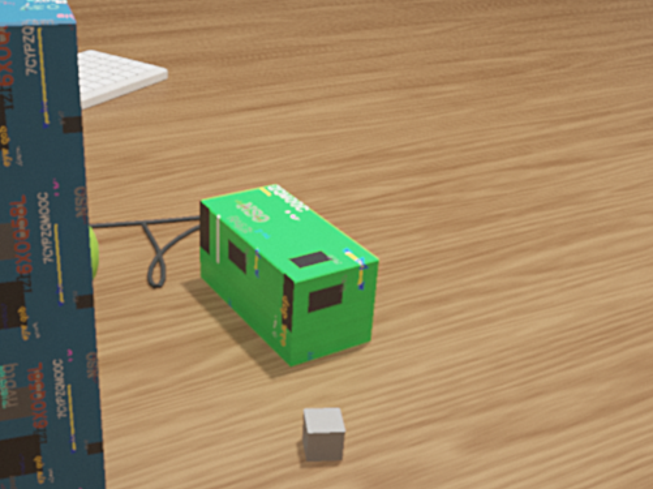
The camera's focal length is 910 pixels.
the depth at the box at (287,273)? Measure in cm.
58.3

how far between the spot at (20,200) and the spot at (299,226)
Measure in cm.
37.3

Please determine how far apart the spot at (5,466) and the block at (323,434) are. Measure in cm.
22.7

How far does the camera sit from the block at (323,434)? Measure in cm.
51.7

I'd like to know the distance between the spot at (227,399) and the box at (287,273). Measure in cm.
8.8

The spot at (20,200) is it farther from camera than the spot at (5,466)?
No

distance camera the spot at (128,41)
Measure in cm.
128.1

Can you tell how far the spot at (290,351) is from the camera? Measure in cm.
60.0

